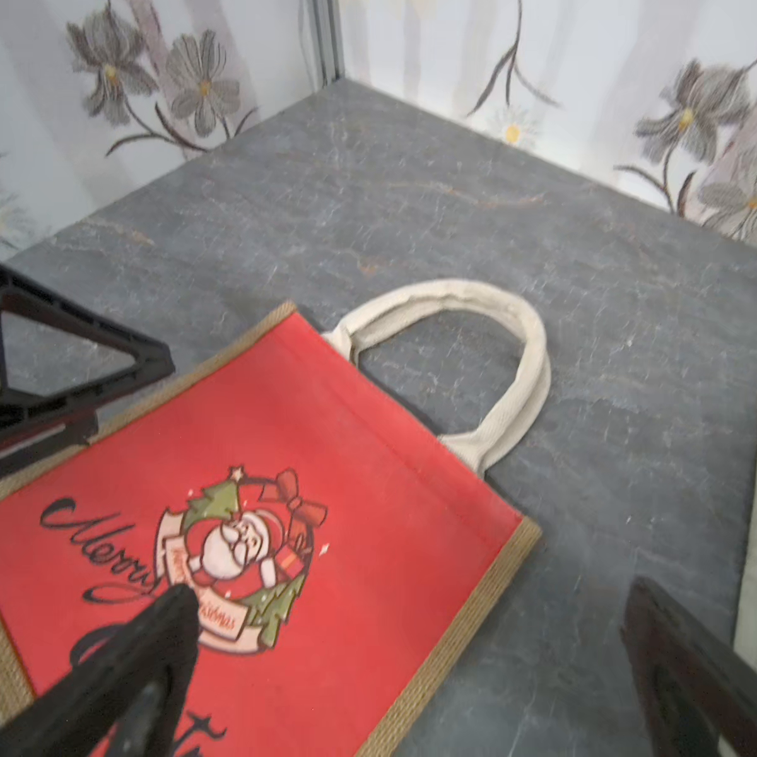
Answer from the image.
Operator: How far do I need to slide sideways to line up with the red bag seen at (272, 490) (cm)?
Robot: 9.4 cm to the left
Operator: From the fingertips, how far forward (along the gripper axis) is the red bag (cm)?
Robot: about 16.4 cm
